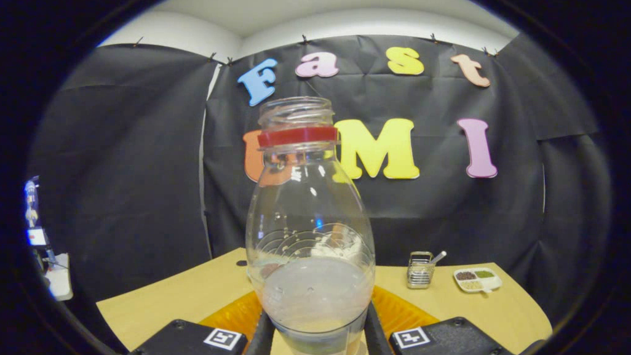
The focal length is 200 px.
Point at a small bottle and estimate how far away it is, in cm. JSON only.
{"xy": [310, 244], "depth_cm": 8.4}
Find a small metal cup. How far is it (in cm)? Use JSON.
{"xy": [419, 266], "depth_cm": 50.7}
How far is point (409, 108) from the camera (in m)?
0.704
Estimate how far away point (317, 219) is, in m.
0.084
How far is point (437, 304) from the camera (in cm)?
39.7
